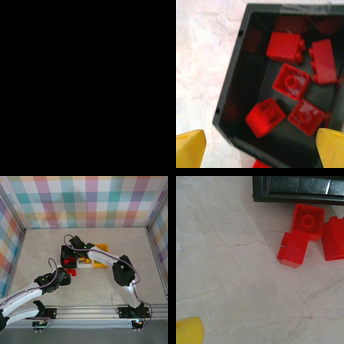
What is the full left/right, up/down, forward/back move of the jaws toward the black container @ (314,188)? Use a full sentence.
Seen from the gripper's frame, the fingertips reach the black container @ (314,188) by moving 3.3 cm to the right, 6.4 cm up and 11.4 cm forward.

